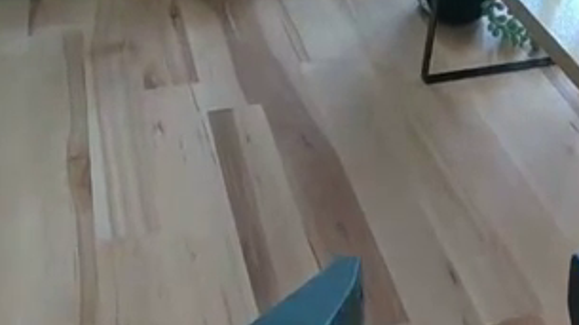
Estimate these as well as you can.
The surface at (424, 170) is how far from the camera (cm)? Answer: 47.1 cm
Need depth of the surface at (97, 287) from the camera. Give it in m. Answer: 0.406 m
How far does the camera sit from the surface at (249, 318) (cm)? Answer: 38.5 cm
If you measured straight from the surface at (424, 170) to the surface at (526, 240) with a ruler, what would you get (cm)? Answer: 9.7 cm
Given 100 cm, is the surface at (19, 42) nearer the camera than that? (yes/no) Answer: yes
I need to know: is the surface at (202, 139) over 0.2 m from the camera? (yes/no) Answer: yes
